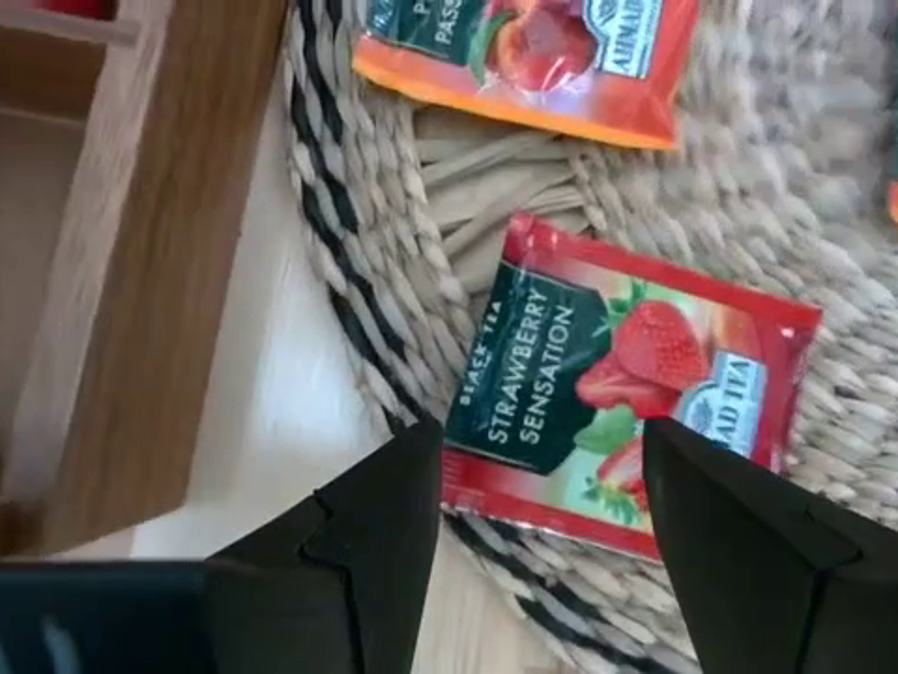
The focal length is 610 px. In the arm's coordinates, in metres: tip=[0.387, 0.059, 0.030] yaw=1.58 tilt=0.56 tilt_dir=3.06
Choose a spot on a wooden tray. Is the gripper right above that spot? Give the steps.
Wooden tray: at (113, 281)
Going straight down, the gripper lands at: (531, 453)
Offset right in the picture ≈ -0.076 m
Offset up in the picture ≈ 0.029 m
Picture right, in the arm's axes = (cos(yaw), sin(yaw)) = (cos(1.58), sin(1.58)) = (-0.009, 1.000)
Picture up, in the arm's axes = (-sin(yaw), cos(yaw)) = (-1.000, -0.009)
Move = offset right × picture right + offset up × picture up = -0.076 × (-0.009, 1.000) + 0.029 × (-1.000, -0.009) = (-0.028, -0.076) m
Target = tip + move = (0.387, 0.059) + (-0.028, -0.076) = (0.359, -0.017) m
Distance to move = √((-0.028)² + (-0.076)²) = 0.081 m
Lined up (within 0.02 m)? 0.081 ≥ 0.02, so no
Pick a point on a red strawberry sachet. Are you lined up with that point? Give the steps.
Red strawberry sachet: at (633, 390)
Going straight down, the gripper lands at: (531, 453)
Offset right in the picture ≈ 0.023 m
Offset up in the picture ≈ 0.014 m
Picture right, in the arm's axes = (cos(yaw), sin(yaw)) = (cos(1.58), sin(1.58)) = (-0.009, 1.000)
Picture up, in the arm's axes = (-sin(yaw), cos(yaw)) = (-1.000, -0.009)
Move = offset right × picture right + offset up × picture up = 0.023 × (-0.009, 1.000) + 0.014 × (-1.000, -0.009) = (-0.014, 0.023) m
Target = tip + move = (0.387, 0.059) + (-0.014, 0.023) = (0.373, 0.082) m
Distance to move = √((-0.014)² + 0.023²) = 0.027 m
Lined up (within 0.02 m)? 0.027 ≥ 0.02, so no
